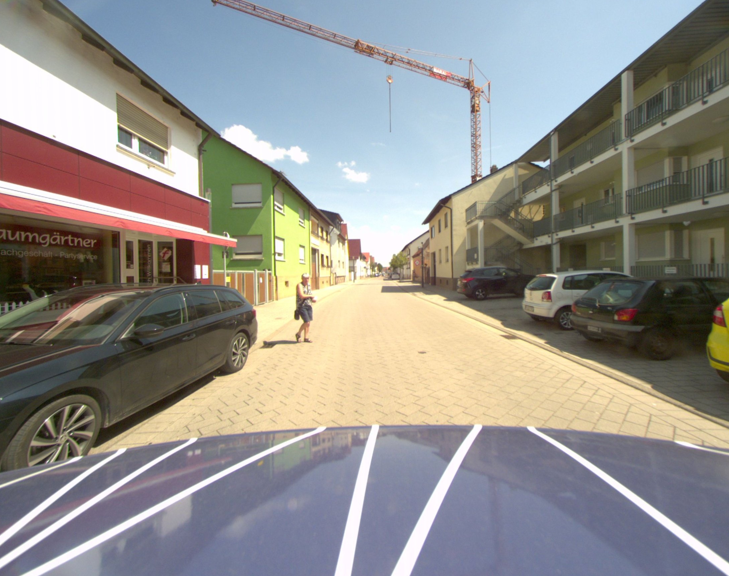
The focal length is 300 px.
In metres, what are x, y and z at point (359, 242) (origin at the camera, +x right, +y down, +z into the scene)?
(-1.07, -11.47, 75.85)

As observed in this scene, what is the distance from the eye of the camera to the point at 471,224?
2060 cm

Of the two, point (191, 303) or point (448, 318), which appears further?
point (448, 318)

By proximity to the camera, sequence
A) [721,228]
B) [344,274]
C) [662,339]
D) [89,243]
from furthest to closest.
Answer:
[344,274] > [721,228] > [89,243] > [662,339]

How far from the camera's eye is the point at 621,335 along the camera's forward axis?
4.96 m

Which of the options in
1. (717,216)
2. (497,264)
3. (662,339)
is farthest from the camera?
(497,264)

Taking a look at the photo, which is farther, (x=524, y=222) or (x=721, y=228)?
(x=524, y=222)

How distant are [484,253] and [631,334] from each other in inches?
590

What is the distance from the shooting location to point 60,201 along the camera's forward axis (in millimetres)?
5790

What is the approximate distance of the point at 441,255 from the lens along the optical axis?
28643 millimetres

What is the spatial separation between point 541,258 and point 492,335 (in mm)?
17190

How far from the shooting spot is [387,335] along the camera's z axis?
841 cm

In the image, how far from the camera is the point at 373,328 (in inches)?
362

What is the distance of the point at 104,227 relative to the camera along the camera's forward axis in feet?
16.9

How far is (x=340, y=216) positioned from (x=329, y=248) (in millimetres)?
11342

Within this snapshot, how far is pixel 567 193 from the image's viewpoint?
57.1ft

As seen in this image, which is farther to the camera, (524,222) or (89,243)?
(524,222)

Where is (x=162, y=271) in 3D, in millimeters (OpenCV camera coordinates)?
(-6123, -518, 9481)

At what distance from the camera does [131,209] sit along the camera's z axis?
7.33 meters

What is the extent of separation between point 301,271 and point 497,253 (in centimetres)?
1427

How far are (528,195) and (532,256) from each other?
4537 millimetres

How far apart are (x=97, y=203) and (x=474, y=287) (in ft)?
45.7

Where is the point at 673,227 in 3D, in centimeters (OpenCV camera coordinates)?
(1200, -233, 1119)
